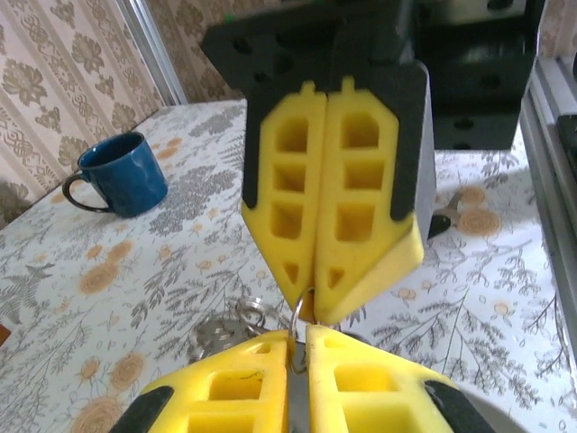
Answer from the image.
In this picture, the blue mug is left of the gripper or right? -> Pretty sure it's left.
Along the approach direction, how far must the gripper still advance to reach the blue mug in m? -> Something like 0.337m.
